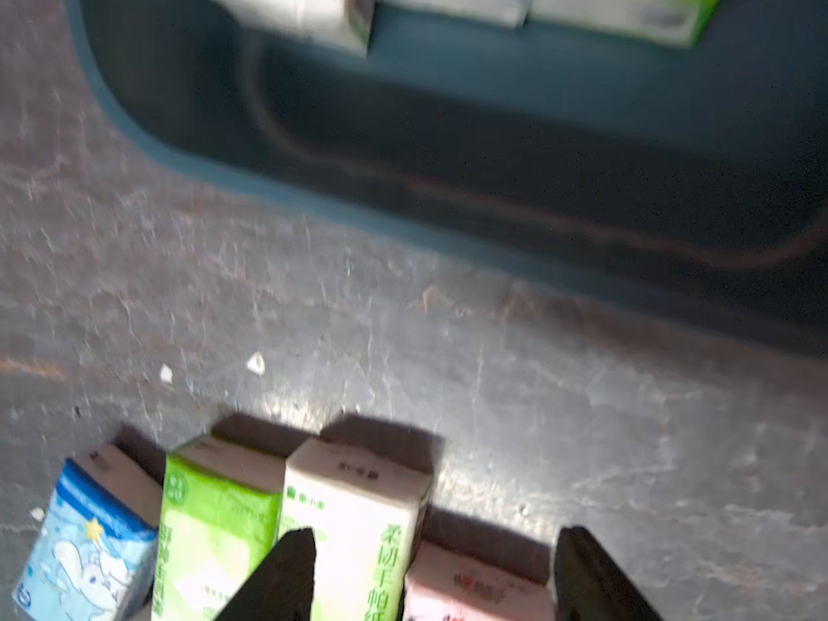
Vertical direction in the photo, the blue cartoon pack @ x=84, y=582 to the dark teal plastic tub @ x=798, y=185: up.
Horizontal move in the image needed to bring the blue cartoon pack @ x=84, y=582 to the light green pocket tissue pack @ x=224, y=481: right.
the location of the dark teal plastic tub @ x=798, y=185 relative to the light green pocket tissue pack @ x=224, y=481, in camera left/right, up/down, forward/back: 197 millimetres right, 99 millimetres up and 35 millimetres back
